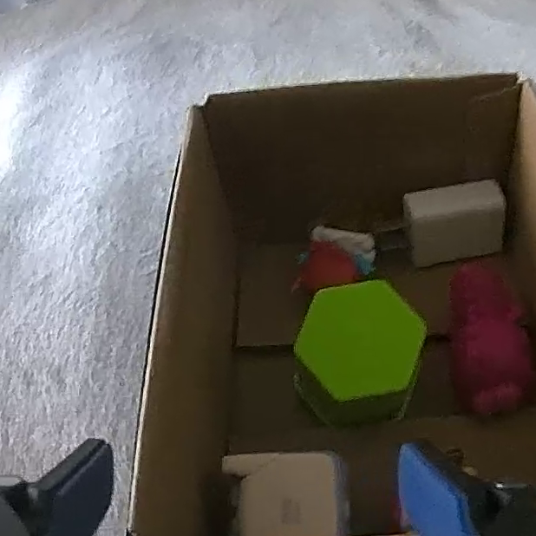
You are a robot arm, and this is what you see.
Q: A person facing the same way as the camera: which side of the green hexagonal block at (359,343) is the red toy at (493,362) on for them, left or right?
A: right
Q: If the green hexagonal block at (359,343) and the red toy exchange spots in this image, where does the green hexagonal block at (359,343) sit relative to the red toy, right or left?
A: right
